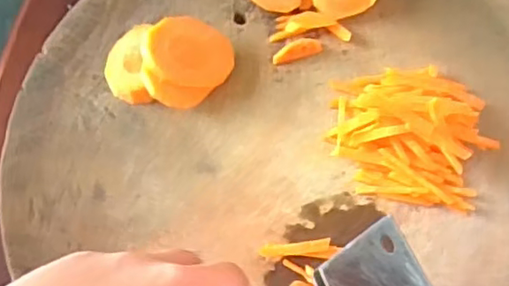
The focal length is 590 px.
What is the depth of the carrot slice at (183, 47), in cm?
34.6
